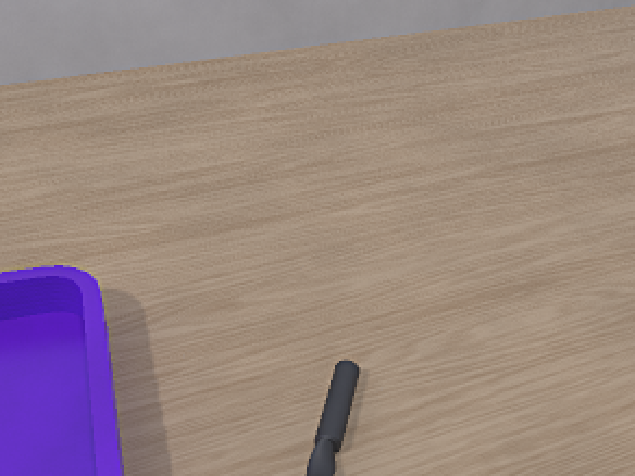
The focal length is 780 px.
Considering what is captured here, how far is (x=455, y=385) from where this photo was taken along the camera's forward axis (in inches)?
11.33

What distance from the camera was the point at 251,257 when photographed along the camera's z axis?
349 millimetres

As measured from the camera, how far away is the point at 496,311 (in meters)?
0.323

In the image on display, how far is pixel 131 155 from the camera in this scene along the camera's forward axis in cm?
42.0

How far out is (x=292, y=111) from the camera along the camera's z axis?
0.467 meters

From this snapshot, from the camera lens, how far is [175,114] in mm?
460

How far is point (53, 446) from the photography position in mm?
257

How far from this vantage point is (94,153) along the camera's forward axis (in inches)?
16.56

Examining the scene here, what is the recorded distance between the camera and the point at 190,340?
30.5cm
